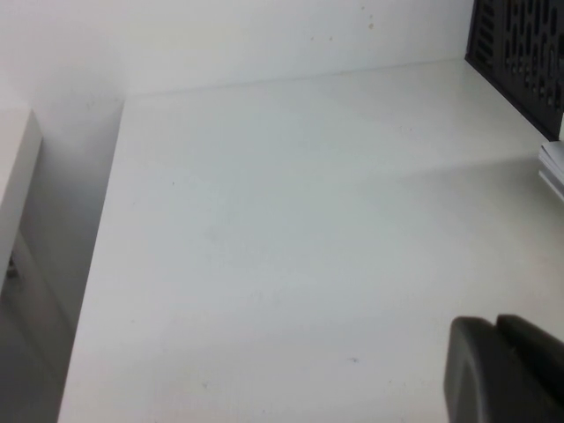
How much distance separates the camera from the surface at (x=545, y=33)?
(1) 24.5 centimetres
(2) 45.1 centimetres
(2)
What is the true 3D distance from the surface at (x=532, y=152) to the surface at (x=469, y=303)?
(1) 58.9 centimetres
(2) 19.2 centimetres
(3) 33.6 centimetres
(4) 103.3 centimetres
(2)
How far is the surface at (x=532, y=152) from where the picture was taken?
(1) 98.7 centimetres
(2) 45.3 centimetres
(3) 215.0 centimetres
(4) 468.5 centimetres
(2)
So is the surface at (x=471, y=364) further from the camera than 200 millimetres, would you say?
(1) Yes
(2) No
(2)
